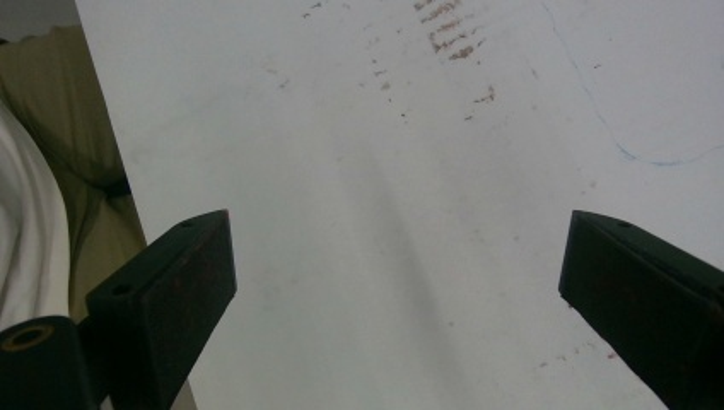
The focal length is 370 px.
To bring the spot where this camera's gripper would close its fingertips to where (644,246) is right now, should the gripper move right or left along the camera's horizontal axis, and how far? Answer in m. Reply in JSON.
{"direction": "right", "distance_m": 0.048}

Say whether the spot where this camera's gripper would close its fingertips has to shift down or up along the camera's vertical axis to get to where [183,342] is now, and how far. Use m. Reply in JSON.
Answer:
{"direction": "down", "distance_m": 0.020}

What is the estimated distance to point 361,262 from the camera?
0.229 m

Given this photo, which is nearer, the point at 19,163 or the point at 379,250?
the point at 379,250

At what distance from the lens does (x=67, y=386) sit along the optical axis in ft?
0.162

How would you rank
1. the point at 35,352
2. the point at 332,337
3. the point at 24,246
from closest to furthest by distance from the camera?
the point at 35,352, the point at 332,337, the point at 24,246

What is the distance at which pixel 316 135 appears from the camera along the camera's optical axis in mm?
242

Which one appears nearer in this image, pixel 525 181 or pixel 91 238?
pixel 525 181

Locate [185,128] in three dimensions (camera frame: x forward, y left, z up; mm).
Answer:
(250, 119, 51)

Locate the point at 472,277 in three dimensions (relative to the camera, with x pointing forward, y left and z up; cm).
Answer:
(22.2, -6.6, -4.4)

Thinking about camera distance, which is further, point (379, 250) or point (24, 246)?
point (24, 246)

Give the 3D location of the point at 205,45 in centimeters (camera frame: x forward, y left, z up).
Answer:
(25.7, 10.8, 11.1)

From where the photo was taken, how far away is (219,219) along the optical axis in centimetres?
9.0

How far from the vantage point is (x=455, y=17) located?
9.63 inches

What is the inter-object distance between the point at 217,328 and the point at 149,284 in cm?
18.8

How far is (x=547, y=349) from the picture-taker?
0.700 ft

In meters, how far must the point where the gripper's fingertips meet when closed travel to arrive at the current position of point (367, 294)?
0.124

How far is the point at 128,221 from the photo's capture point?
385 mm

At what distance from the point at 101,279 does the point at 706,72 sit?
0.492 m

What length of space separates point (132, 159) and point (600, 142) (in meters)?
0.303

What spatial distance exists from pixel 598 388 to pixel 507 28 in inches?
8.86

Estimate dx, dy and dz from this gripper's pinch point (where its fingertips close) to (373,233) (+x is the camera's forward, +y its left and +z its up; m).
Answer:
(0.118, 0.002, -0.011)

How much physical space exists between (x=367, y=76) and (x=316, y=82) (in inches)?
1.35

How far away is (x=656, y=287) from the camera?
68 millimetres

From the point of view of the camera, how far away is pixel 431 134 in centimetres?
23.6

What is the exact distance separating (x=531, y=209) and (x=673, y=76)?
0.122m

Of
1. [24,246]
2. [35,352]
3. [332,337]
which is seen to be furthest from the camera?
[24,246]
